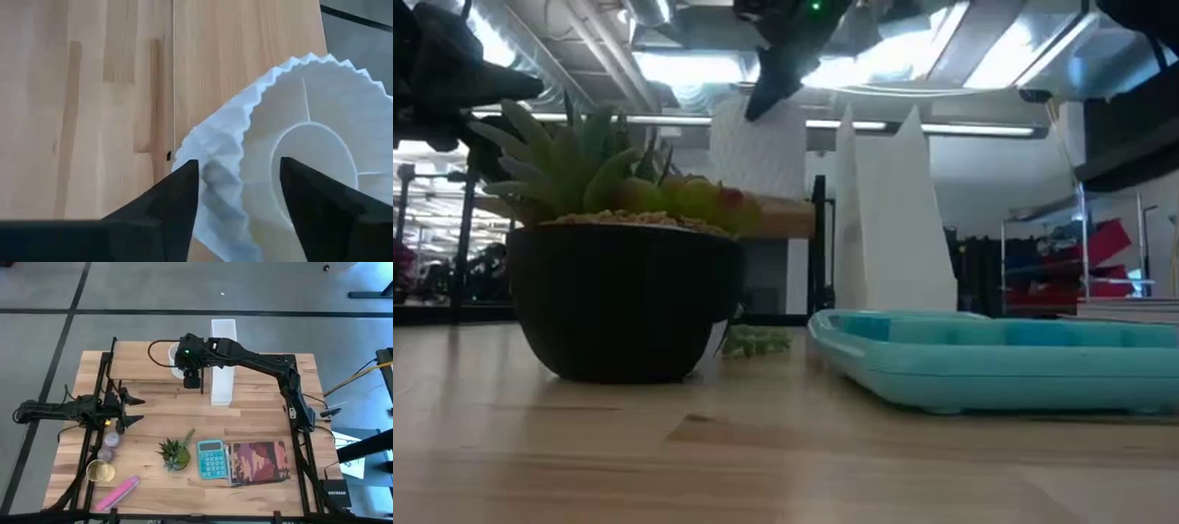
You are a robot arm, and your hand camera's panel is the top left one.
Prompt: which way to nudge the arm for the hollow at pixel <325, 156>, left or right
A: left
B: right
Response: B

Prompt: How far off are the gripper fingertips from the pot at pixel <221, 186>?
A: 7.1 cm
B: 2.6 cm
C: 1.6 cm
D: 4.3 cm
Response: C

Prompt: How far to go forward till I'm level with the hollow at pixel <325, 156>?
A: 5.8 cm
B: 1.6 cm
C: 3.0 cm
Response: A

